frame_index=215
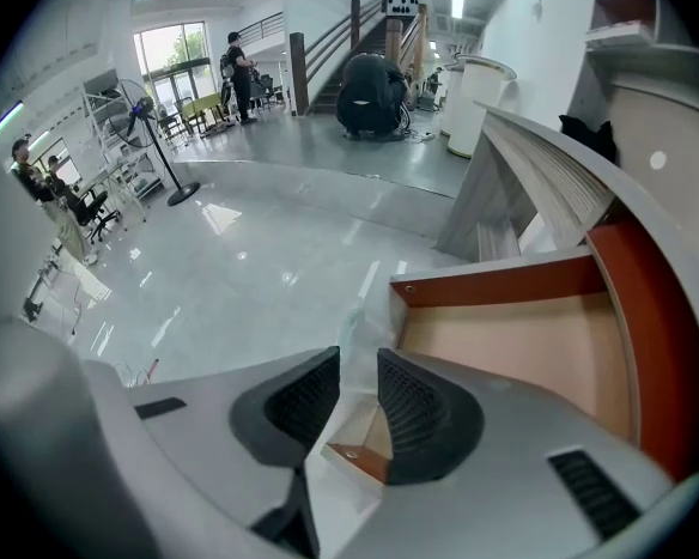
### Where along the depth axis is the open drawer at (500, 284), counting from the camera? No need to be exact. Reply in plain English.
About 141 mm from the camera.

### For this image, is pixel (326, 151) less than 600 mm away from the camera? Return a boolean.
false

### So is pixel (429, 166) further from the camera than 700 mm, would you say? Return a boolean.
true

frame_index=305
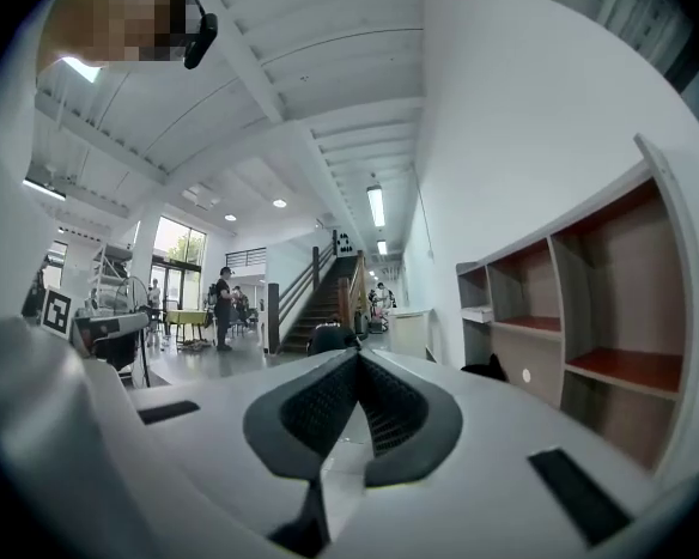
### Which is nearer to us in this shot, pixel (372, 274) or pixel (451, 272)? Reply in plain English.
Pixel (451, 272), it seems.

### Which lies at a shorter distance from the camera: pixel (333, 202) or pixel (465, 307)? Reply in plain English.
Pixel (465, 307) is nearer.

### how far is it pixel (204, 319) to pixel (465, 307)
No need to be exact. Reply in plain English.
Roughly 4702 mm in a straight line.

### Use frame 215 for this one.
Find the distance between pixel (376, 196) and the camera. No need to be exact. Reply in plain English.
924 mm.

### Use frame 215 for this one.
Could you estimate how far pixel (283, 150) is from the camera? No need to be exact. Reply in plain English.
About 1193 mm.

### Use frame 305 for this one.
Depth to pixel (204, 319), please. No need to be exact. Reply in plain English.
Maybe 3449 mm.

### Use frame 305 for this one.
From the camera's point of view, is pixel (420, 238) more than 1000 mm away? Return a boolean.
true

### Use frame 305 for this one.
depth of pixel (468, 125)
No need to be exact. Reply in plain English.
That's 595 mm.

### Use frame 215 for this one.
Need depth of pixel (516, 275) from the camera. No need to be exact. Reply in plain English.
Roughly 125 mm.

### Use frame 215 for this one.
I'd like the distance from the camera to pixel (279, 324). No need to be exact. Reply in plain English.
I'd say 718 mm.

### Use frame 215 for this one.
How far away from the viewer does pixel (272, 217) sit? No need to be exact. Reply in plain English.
Pixel (272, 217) sits about 1114 mm away.

